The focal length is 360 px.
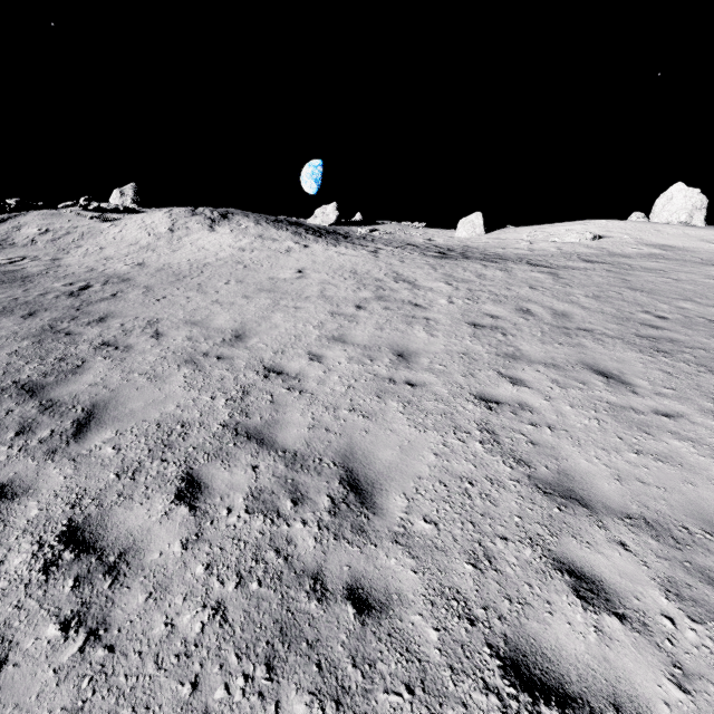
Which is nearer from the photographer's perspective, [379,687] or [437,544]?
[379,687]

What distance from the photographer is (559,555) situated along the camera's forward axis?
11.5 ft

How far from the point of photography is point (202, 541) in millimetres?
3521

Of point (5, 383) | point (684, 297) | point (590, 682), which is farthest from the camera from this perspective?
point (684, 297)

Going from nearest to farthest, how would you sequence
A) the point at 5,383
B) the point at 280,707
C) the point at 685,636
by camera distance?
the point at 280,707, the point at 685,636, the point at 5,383

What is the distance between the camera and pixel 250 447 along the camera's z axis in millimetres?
4906

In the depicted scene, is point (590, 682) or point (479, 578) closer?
point (590, 682)

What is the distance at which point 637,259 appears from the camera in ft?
66.1

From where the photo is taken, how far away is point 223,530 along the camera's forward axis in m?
3.65

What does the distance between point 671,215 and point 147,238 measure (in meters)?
38.5

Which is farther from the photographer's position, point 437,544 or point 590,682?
point 437,544

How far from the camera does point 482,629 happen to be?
288 centimetres

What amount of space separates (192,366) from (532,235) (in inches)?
1178

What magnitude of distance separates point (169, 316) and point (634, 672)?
442 inches

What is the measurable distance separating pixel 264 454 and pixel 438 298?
9491 mm

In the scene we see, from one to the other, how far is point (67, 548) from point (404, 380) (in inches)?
207

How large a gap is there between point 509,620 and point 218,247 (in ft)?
78.4

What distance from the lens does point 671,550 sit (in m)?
3.57

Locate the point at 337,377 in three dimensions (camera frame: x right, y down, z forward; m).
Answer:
(-0.38, 0.40, 6.99)

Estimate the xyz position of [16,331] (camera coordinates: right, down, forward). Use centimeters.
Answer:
(-814, -60, 852)

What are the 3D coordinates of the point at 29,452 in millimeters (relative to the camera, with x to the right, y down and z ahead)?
(-4228, 1232, 4609)

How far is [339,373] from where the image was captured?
717 centimetres

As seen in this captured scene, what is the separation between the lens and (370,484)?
4.35 meters
